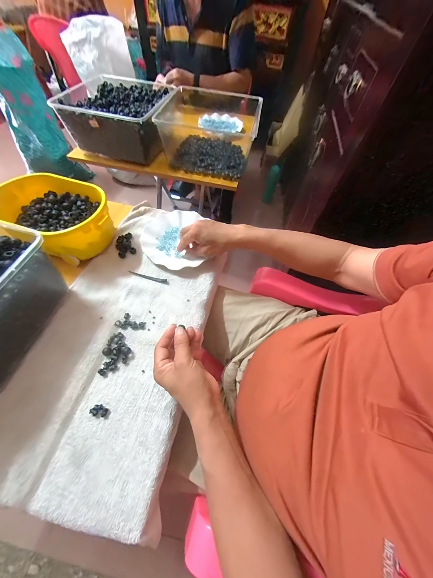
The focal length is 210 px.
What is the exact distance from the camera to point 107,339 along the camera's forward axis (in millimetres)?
384

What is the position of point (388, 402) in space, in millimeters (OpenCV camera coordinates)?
(163, 108, 197)

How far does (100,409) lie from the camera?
325 millimetres

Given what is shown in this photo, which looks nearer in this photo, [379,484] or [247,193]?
[379,484]

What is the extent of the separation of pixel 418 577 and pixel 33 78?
73.15 inches

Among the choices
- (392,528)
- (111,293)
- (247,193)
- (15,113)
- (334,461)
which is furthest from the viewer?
(15,113)

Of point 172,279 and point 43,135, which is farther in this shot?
point 43,135

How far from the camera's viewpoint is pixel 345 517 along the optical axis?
0.18 m

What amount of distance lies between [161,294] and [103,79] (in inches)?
34.09

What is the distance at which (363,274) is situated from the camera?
36.6cm

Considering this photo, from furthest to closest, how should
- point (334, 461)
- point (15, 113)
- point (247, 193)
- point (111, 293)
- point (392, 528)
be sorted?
point (15, 113) > point (247, 193) > point (111, 293) > point (334, 461) > point (392, 528)

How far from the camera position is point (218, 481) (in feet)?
0.80

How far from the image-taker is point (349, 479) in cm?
18.7

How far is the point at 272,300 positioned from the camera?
500 mm

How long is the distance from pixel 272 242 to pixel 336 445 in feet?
1.20

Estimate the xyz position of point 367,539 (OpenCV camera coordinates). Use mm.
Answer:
(116, 192, 159)

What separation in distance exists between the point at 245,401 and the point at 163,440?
0.14 meters

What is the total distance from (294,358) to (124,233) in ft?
1.57

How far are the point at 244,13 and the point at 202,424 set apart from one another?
1490 mm

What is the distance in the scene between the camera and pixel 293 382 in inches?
10.77

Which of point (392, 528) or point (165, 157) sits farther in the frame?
point (165, 157)

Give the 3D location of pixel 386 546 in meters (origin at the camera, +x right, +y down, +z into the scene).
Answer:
(0.121, 0.184, 0.148)

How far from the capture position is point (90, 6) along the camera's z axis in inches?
47.82
